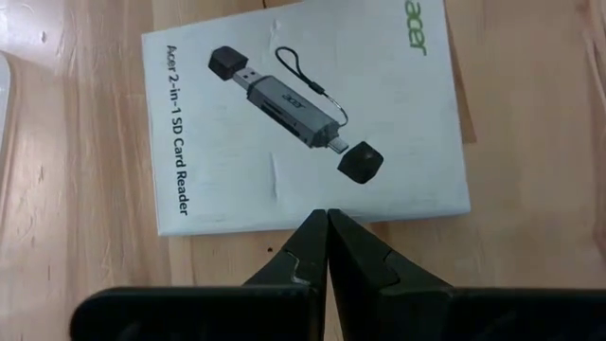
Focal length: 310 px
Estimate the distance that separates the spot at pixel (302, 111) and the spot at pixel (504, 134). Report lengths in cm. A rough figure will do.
7 cm
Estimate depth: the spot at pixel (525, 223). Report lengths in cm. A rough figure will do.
10 cm
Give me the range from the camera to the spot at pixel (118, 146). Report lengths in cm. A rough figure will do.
14 cm
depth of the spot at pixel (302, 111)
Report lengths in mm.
114 mm
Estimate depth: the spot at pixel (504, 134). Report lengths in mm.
108 mm
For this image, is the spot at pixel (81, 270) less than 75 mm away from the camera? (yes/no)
no
